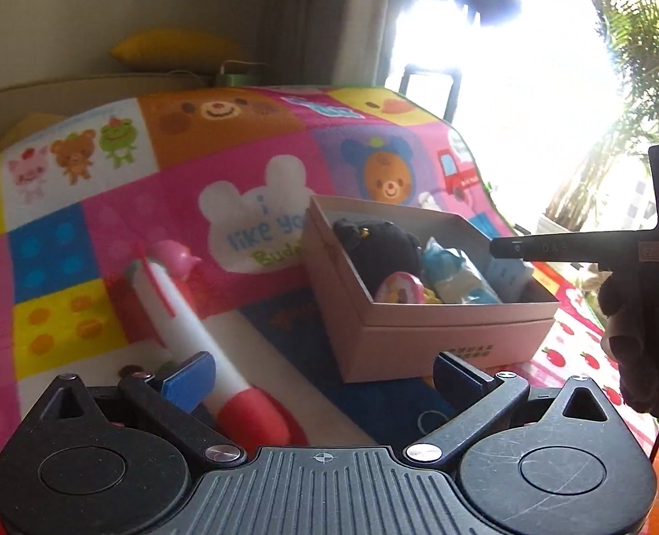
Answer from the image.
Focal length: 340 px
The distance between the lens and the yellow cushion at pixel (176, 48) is 726 millimeters.
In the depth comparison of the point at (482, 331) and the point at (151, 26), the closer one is the point at (482, 331).
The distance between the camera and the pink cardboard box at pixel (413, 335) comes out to 218 millimeters.
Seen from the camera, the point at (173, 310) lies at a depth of 206 millimeters.
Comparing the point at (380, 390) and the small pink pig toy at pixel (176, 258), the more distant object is the small pink pig toy at pixel (176, 258).
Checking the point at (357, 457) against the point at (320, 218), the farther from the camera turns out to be the point at (320, 218).
